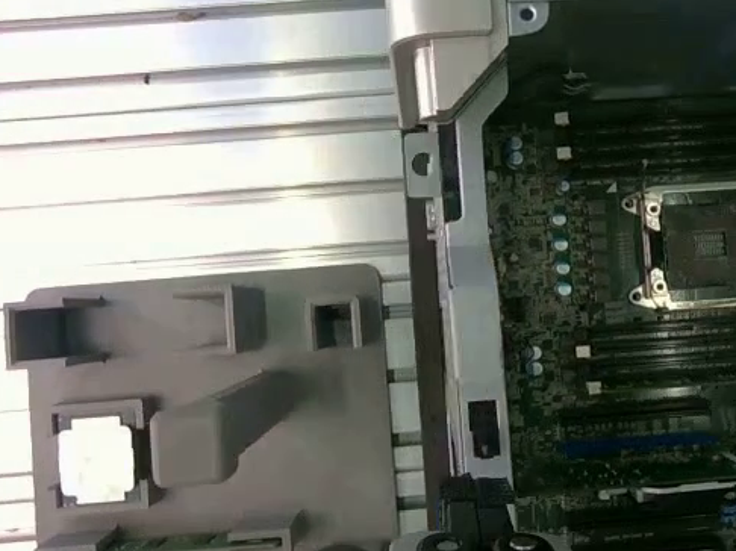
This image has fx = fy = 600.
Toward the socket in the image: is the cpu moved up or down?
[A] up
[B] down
[A] up

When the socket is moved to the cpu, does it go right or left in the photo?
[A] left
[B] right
[A] left

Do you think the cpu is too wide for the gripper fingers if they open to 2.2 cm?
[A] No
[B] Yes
[B] Yes

